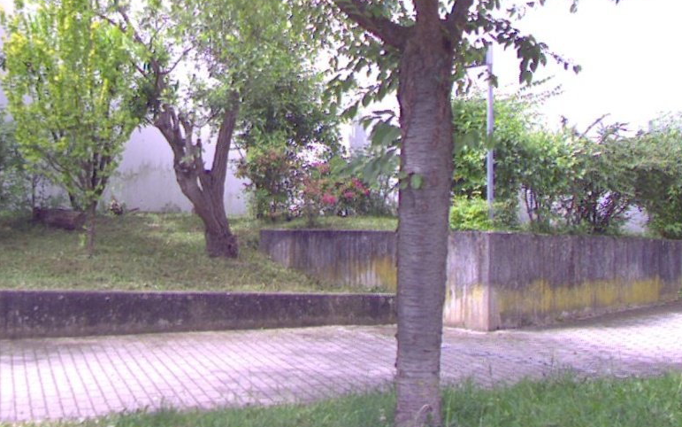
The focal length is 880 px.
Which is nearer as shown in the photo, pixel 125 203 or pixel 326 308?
pixel 326 308

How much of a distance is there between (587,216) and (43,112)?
6.45 m

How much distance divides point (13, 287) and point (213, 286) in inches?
83.6

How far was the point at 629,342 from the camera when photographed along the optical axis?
8.71 metres

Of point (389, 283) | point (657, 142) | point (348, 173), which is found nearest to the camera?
point (348, 173)

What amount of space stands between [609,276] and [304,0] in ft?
17.7

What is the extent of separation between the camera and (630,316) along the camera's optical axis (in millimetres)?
10517

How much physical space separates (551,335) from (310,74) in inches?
159

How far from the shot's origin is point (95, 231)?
12152 millimetres

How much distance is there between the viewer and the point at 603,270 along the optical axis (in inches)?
440

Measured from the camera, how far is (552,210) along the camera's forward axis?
39.7ft

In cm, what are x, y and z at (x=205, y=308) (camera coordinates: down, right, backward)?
(95, -141, -904)

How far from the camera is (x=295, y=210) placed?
44.3 ft

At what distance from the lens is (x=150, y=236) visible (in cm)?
1188

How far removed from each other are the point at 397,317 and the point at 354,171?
4.64 m

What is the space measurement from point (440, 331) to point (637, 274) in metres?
3.87

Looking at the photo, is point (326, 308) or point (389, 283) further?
point (389, 283)

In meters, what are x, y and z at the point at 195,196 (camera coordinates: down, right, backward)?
(-0.20, -1.80, -10.60)

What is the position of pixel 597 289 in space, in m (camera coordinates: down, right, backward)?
(0.85, 2.96, -11.04)

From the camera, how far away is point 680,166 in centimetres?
1177

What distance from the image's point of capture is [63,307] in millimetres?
8487

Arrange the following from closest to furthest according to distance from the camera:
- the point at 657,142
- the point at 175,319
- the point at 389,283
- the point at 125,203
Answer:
the point at 175,319
the point at 389,283
the point at 657,142
the point at 125,203

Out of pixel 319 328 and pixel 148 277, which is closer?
pixel 319 328
